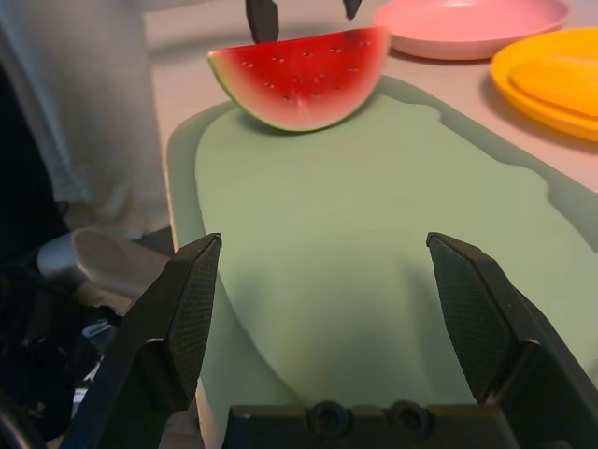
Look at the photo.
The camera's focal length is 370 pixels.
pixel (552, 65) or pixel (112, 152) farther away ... Pixel (112, 152)
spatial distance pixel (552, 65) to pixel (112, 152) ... 44.0 in
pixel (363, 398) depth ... 5.8 in
